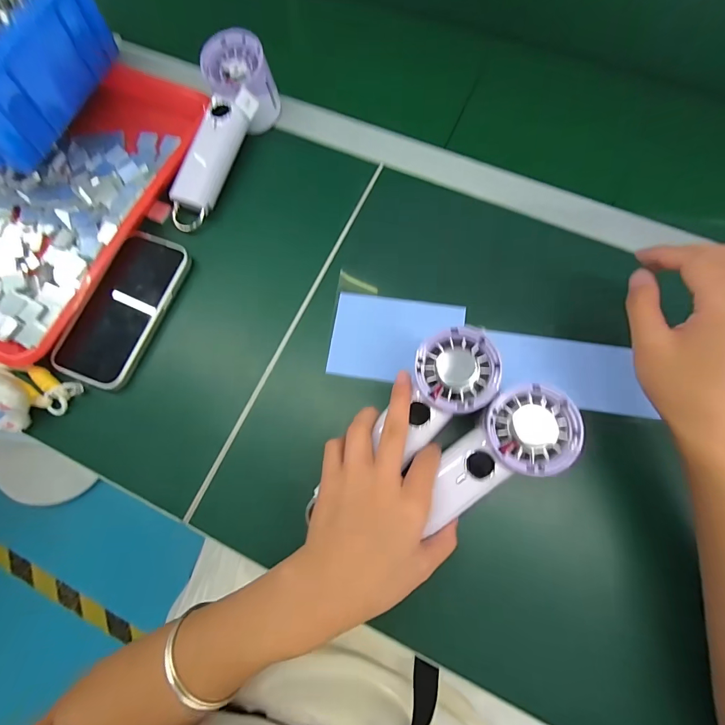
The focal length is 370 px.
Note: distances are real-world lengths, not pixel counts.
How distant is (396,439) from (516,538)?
0.797 feet

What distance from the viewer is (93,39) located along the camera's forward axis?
38.3 cm

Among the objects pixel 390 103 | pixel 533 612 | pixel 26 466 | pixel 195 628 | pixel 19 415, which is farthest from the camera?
pixel 26 466

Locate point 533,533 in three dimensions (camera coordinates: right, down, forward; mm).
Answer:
(184, 184, 401)

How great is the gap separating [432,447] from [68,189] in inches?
17.26

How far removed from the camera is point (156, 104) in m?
0.408

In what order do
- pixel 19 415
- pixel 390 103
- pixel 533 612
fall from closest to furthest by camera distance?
pixel 19 415, pixel 533 612, pixel 390 103

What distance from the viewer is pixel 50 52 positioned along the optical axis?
0.350m

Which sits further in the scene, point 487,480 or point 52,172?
point 52,172

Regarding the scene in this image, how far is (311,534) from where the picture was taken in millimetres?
259

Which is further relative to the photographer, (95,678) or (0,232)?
(0,232)

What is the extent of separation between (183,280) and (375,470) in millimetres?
263

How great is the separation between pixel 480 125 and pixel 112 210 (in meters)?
0.662

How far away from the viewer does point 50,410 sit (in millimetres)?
333

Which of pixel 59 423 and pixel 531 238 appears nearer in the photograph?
pixel 59 423

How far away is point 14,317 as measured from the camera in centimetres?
34.5

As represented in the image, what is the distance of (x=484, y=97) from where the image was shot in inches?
27.24

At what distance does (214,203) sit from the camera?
0.387 metres

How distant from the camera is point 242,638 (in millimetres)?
235

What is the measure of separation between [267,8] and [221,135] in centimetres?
41.7

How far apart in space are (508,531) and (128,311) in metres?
0.451

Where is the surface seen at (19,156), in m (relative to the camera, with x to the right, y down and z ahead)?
(-0.324, -0.195, 0.354)

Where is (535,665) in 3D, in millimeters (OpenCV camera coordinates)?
(163, 285, 351)
